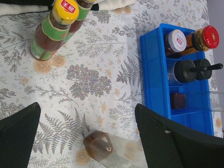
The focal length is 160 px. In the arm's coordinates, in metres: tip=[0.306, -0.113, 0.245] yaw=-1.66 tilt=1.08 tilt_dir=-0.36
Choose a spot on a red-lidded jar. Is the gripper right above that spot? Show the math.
Red-lidded jar: at (206, 36)
Going straight down, the gripper lands at: (41, 107)
Gap right in the image ~ 0.395 m
Gap up in the image ~ 0.187 m
Image right, in the arm's axes = (cos(yaw), sin(yaw)) = (cos(-1.66), sin(-1.66)) = (-0.089, -0.996)
Image up, in the arm's axes = (-sin(yaw), cos(yaw)) = (0.996, -0.089)
Move = gap right * image right + gap up * image up = 0.395 * (-0.089, -0.996) + 0.187 * (0.996, -0.089) = (0.151, -0.410) m
New position = tip + move = (0.306, -0.113) + (0.151, -0.410) = (0.457, -0.523) m
Distance to move = sqrt(0.151**2 + (-0.410)**2) = 0.437 m
Lined up (within 0.02 m)? 0.437 >= 0.02, so no
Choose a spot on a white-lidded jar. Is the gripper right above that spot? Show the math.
White-lidded jar: at (176, 38)
Going straight down, the gripper lands at: (41, 107)
Gap right in the image ~ 0.325 m
Gap up in the image ~ 0.183 m
Image right, in the arm's axes = (cos(yaw), sin(yaw)) = (cos(-1.66), sin(-1.66)) = (-0.089, -0.996)
Image up, in the arm's axes = (-sin(yaw), cos(yaw)) = (0.996, -0.089)
Move = gap right * image right + gap up * image up = 0.325 * (-0.089, -0.996) + 0.183 * (0.996, -0.089) = (0.153, -0.340) m
New position = tip + move = (0.306, -0.113) + (0.153, -0.340) = (0.459, -0.453) m
Distance to move = sqrt(0.153**2 + (-0.340)**2) = 0.373 m
Lined up (within 0.02 m)? 0.373 >= 0.02, so no
